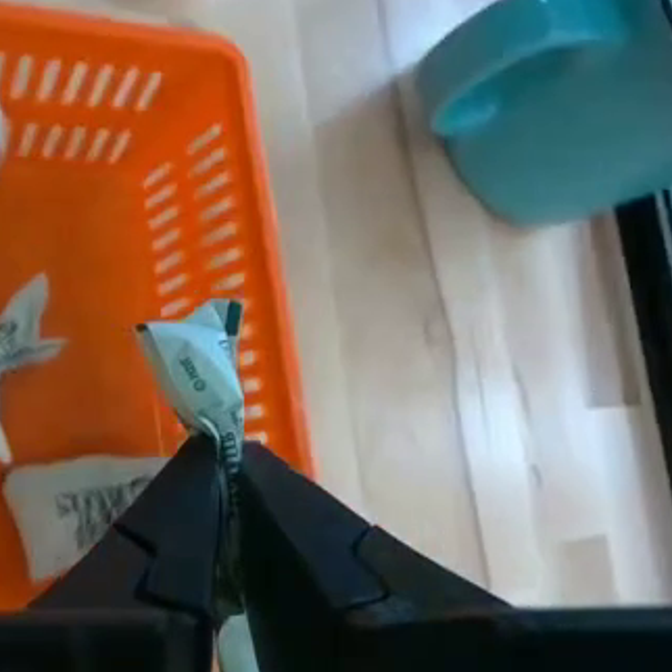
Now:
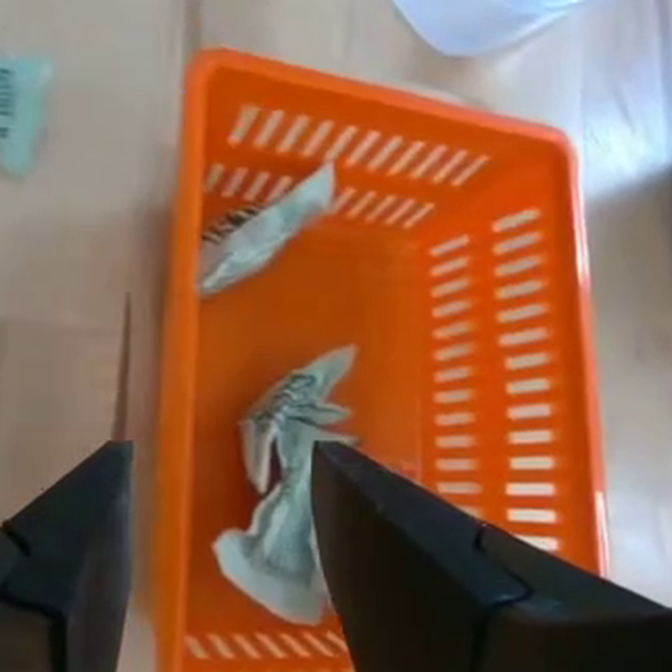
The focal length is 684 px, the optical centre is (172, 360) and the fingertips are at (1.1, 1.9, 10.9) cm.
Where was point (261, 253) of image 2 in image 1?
out of view
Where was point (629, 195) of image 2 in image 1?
[353, 109]
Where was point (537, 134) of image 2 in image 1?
[200, 44]
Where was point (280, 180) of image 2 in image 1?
out of view
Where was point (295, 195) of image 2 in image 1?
out of view
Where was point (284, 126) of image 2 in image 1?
out of view
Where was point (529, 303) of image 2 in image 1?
[225, 225]
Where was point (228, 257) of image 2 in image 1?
out of view
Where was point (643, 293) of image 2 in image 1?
[370, 203]
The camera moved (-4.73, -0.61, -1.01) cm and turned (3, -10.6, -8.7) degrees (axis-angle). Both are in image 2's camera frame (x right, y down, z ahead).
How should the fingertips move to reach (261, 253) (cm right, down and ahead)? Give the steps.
In image 1: out of view, so can't triangulate
Estimated depth ≈ 18.7 cm
Right of the camera = (x - centre x) * depth / focal length = (261 - 172) * 18.7 / 684 = 2.4 cm
Down from the camera = (y - centre y) * depth / focal length = (253 - 360) * 18.7 / 684 = -2.9 cm
Offset = (right, down, depth) - fingertips = (2.4, -2.9, 18.7) - (1.1, 1.9, 10.9) = (1.3, -4.8, 7.8) cm
Between the fingers? no
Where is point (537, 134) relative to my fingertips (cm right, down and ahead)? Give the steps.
In image 1: (200, 44)
Lens distortion: small
With the camera's turn undone = (200, 44) rotated by (-3, 10.6, 8.7) degrees = (373, 95)
Disparity in x = 373 - 537 = -164 px
Pixels from centre = 373 - 172 = 201 px
Depth = (focal length * move right - pixels from centre * move ahead) / disparity = (684 * (-4.73) - 201 * (-1.01)) / (-164) = (-3235.32 - (-203.01)) / (-164) = -3032.31 / (-164) = 18.5 cm
Right of the camera ≈ 10.0 cm
Down from the camera ≈ -6.2 cm
Offset = (right, down, depth) - fingertips = (10.0, -6.2, 18.5) - (1.1, 1.9, 10.9) = (8.9, -8.1, 7.6) cm
Between the fingers? no
